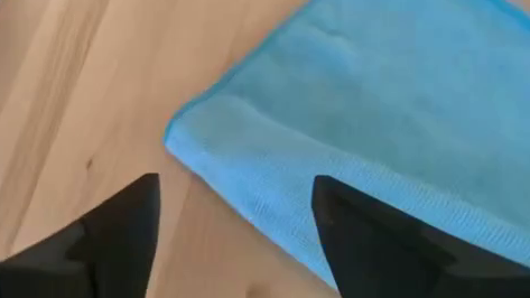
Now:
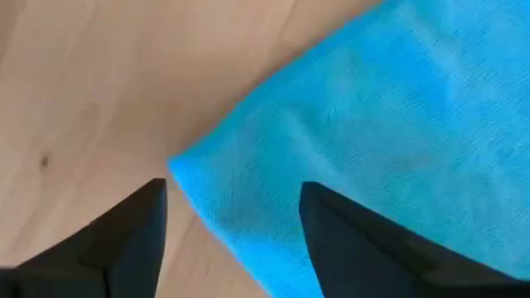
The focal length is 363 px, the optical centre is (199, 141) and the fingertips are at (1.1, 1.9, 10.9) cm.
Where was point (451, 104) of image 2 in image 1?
[353, 71]
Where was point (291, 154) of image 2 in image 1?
[243, 117]
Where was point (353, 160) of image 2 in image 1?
[291, 118]
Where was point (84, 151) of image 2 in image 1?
[112, 152]
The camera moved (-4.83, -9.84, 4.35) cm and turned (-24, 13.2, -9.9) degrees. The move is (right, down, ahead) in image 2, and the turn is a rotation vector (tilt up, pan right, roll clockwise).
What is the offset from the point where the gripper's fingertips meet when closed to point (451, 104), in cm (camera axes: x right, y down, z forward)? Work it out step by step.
In image 1: (353, 71)
Lens distortion: small
With the camera's turn undone = (353, 71) rotated by (24, -13.2, 9.9) degrees = (302, -73)
Shift in y = -73 − 104 = -177 px
Pixels from centre = -73 − 141 = -214 px
Depth = (focal length × move down − pixels from centre × move ahead) ÷ shift = (363 × (-9.84) − (-214) × 4.35) ÷ (-177) = (-3571.92 − (-930.9)) ÷ (-177) = -2641.02 ÷ (-177) = 14.9 cm
Right of the camera = (x − centre x) × depth ÷ focal length = (451 − 199) × 14.9 ÷ 363 = 10.3 cm
Down from the camera = (y − centre y) × depth ÷ focal length = (104 − 141) × 14.9 ÷ 363 = -1.5 cm
From the fingertips = (right, down, depth) − fingertips = (10.3, -1.5, 14.9) − (1.1, 1.9, 10.9) = (9.2, -3.4, 4.0) cm
If I closed now, would that point be between the fingertips? no
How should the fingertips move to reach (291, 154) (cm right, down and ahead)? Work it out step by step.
In image 1: (243, 117)
Lens distortion: small
With the camera's turn undone = (243, 117) rotated by (24, -13.2, 9.9) degrees = (177, -48)
Shift in y = -48 − 154 = -202 px
Pixels from centre = -48 − 141 = -189 px
Depth = (focal length × move down − pixels from centre × move ahead) ÷ shift = (363 × (-9.84) − (-189) × 4.35) ÷ (-202) = (-3571.92 − (-822.15)) ÷ (-202) = -2749.77 ÷ (-202) = 13.6 cm
Right of the camera = (x − centre x) × depth ÷ focal length = (291 − 199) × 13.6 ÷ 363 = 3.4 cm
Down from the camera = (y − centre y) × depth ÷ focal length = (154 − 141) × 13.6 ÷ 363 = 0.5 cm
From the fingertips = (right, down, depth) − fingertips = (3.4, 0.5, 13.6) − (1.1, 1.9, 10.9) = (2.3, -1.4, 2.7) cm
If I closed now, would that point be between the fingertips? no
